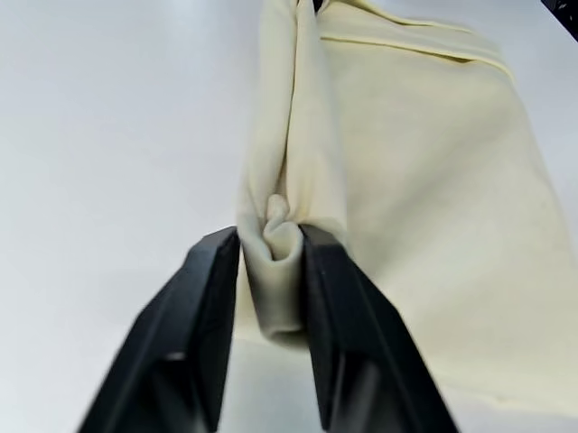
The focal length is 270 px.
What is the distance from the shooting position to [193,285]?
0.206 ft

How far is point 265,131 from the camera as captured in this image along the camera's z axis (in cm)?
12.7

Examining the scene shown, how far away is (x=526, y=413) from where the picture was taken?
0.354ft

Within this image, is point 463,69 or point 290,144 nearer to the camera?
point 290,144

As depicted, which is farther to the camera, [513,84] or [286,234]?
[513,84]

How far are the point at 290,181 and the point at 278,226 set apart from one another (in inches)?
0.98

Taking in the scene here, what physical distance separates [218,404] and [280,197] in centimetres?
7.1

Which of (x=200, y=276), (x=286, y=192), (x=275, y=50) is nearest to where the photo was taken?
(x=200, y=276)

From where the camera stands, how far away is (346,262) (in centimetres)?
6.7

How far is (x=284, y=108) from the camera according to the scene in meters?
0.13

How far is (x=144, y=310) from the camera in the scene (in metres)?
0.06

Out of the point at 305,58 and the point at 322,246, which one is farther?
the point at 305,58

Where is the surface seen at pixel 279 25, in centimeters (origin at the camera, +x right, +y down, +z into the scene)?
(-0.4, -11.9, 16.1)

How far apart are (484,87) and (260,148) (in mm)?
170

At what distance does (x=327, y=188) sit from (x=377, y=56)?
0.494 feet

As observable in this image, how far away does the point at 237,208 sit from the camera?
104mm

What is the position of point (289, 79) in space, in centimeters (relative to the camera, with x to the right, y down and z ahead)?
(0.1, -7.8, 14.3)

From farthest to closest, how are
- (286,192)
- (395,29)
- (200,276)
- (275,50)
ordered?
(395,29)
(275,50)
(286,192)
(200,276)

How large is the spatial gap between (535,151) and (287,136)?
153 mm

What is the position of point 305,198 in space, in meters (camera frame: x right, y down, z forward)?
(0.007, -0.011, 0.102)

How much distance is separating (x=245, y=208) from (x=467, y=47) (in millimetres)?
227

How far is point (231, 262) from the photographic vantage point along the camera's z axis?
0.07 meters

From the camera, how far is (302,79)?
0.14 m
